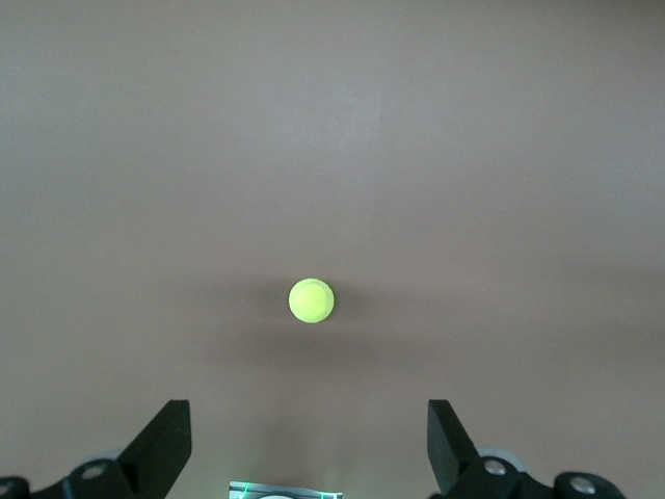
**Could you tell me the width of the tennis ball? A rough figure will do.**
~7 cm

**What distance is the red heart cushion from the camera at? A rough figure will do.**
I can't answer that: there isn't a red heart cushion in the photo.

